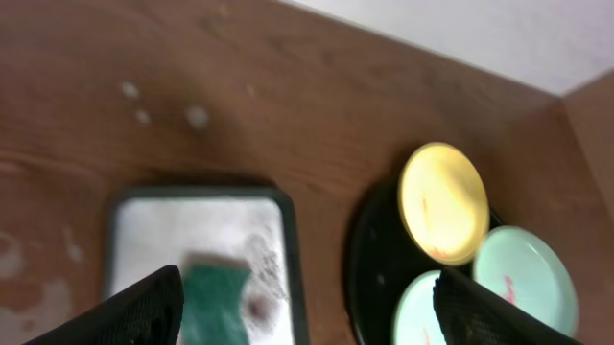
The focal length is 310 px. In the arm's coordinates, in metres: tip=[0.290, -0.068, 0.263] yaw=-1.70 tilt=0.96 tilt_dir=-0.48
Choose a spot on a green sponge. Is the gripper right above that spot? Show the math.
Green sponge: at (212, 324)
Spot straight below the gripper: (194, 302)
Gap right in the image ~ 0.019 m
Gap up in the image ~ -0.020 m
Image right, in the arm's axes = (cos(yaw), sin(yaw)) = (cos(-1.70), sin(-1.70)) = (-0.129, -0.992)
Image up, in the arm's axes = (-sin(yaw), cos(yaw)) = (0.992, -0.129)
Move = gap right * image right + gap up * image up = 0.019 * (-0.129, -0.992) + (-0.020) * (0.992, -0.129) = (-0.022, -0.016) m
Target = tip + move = (0.290, -0.068) + (-0.022, -0.016) = (0.268, -0.084) m
Distance to move = sqrt((-0.022)**2 + (-0.016)**2) = 0.027 m
Lined up (within 0.02 m)? 0.027 >= 0.02, so no
